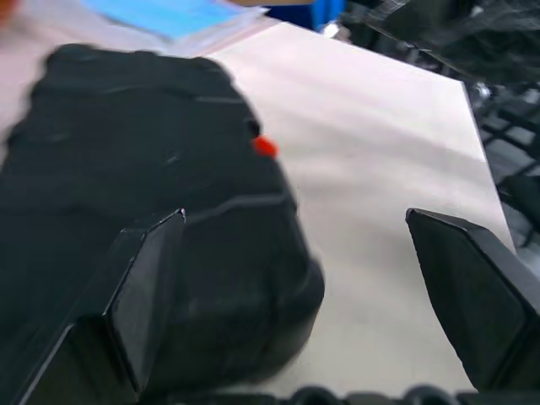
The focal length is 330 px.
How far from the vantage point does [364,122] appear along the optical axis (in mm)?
398

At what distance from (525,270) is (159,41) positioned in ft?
1.539

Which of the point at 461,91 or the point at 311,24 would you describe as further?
the point at 311,24

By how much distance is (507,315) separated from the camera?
0.063m

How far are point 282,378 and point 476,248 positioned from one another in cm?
11.7

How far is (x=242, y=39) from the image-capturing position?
1.777 ft

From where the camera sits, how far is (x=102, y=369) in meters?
0.060

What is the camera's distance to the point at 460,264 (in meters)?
0.077

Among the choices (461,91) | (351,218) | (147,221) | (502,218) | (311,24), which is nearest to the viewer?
(147,221)

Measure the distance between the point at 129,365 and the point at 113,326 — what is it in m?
0.011

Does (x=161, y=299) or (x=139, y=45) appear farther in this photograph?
(x=139, y=45)

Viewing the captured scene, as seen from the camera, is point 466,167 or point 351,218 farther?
point 466,167

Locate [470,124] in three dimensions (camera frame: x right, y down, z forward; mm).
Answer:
(301, -118, 490)

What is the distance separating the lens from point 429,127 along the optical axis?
0.442 metres

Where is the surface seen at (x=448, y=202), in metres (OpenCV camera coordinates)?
(0.170, 0.000, 0.312)

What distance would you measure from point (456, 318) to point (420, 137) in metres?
0.376

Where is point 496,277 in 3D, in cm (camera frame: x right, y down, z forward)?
(4.6, 1.5, 6.6)

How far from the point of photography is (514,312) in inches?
2.41

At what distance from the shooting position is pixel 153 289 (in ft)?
0.249

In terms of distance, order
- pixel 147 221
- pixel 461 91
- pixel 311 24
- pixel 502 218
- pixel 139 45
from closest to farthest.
1. pixel 147 221
2. pixel 502 218
3. pixel 139 45
4. pixel 461 91
5. pixel 311 24

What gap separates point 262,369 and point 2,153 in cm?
16.3

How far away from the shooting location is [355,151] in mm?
339

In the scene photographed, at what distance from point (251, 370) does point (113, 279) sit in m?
0.102
